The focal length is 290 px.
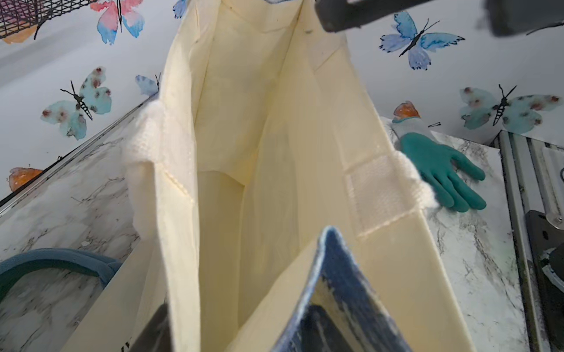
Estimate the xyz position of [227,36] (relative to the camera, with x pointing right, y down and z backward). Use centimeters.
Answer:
(-4.6, -10.9, -23.4)

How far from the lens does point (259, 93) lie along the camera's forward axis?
0.282 metres

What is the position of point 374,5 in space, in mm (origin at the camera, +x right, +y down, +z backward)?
(44, -77, -144)

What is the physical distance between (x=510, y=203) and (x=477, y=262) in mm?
158

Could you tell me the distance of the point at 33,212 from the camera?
1.377 ft

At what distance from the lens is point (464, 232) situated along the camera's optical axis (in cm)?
50.8

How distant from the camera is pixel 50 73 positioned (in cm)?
43.8

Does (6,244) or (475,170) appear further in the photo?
(475,170)

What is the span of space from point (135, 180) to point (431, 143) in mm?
608

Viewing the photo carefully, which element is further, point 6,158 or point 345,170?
point 6,158

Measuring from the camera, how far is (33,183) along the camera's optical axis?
0.456 meters

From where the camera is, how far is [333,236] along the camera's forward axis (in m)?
0.091

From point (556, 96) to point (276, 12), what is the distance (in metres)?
0.634

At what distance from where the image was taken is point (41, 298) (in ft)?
1.143

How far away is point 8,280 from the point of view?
33.4 centimetres

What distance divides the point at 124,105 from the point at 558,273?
2.538 feet

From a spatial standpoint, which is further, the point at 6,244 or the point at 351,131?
the point at 6,244
